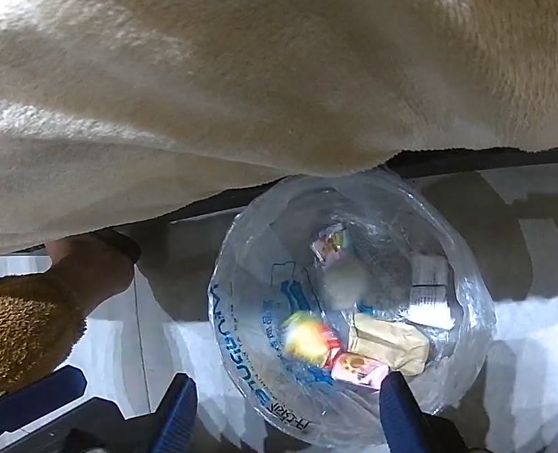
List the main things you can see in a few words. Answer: Beige fabric, clear plastic liner, colorful litter, tiled floor, black gripper
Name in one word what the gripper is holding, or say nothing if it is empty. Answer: Nothing
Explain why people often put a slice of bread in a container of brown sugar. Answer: The bread gives off moisture that keeps the brown sugar soft.
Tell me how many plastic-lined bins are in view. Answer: There is one plastic-lined bin in view.
How much is the distance from the surface at (552,299) to the spot at (346,283)? Answer: 240 mm
